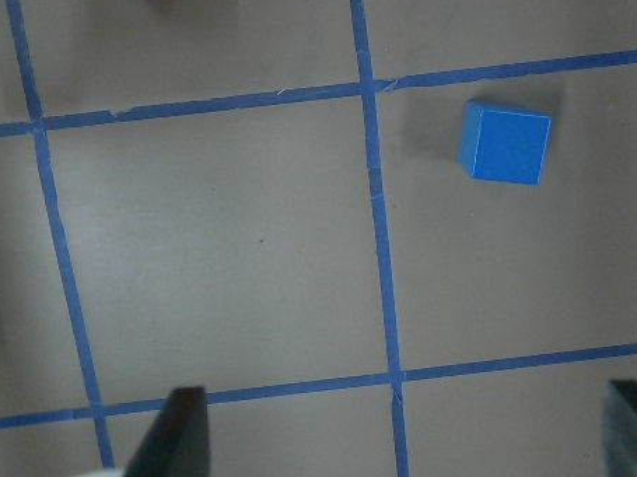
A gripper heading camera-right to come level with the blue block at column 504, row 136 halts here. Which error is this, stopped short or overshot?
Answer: stopped short
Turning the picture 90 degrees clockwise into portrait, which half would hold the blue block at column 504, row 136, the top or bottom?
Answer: bottom
